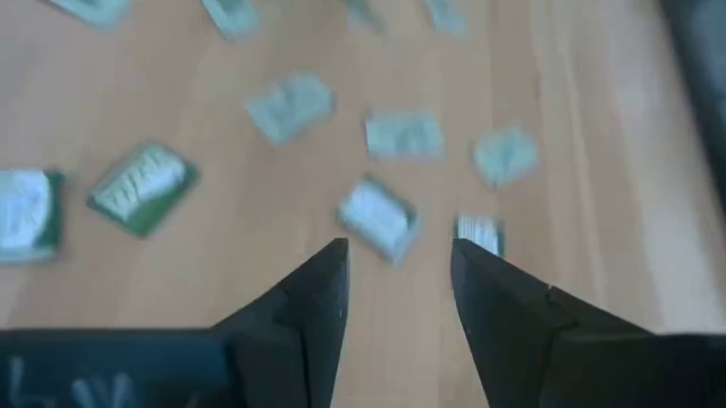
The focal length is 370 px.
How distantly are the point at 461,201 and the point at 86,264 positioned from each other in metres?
0.24

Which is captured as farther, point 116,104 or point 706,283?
point 706,283

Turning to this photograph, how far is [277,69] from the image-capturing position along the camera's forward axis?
0.28 m

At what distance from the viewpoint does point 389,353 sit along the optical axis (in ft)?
0.74

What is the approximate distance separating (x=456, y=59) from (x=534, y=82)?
0.270 ft

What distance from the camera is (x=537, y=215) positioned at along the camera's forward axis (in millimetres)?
293

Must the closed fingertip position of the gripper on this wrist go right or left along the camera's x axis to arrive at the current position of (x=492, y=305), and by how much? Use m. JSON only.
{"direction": "right", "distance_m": 0.017}

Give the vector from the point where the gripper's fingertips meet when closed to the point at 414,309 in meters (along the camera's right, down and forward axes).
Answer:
(0.023, 0.051, 0.132)

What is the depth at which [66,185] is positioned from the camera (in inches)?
8.26

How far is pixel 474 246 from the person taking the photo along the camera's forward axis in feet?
0.33

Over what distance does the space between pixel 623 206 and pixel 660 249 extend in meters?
0.05

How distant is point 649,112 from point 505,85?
0.17 metres

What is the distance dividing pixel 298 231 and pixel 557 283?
0.20 m

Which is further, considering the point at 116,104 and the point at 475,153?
the point at 475,153

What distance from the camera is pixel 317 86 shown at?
280 mm

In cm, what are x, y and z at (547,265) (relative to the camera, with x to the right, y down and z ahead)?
(14.0, 4.7, 27.9)

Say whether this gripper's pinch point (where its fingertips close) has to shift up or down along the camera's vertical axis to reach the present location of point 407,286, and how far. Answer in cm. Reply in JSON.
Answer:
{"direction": "down", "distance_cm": 3.6}

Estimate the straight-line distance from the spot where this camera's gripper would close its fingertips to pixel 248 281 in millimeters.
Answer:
138

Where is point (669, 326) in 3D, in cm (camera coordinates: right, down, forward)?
(24.4, 9.8, 28.9)

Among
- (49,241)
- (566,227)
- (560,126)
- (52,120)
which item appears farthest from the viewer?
(560,126)

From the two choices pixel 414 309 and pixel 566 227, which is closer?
pixel 414 309

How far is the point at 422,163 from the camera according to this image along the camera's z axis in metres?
0.28

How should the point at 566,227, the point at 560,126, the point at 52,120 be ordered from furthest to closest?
the point at 560,126 → the point at 566,227 → the point at 52,120

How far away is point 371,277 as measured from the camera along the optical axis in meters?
0.24

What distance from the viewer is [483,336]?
84 millimetres

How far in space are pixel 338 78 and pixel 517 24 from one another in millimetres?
212

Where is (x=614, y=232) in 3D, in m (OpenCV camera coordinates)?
(0.212, 0.024, 0.307)
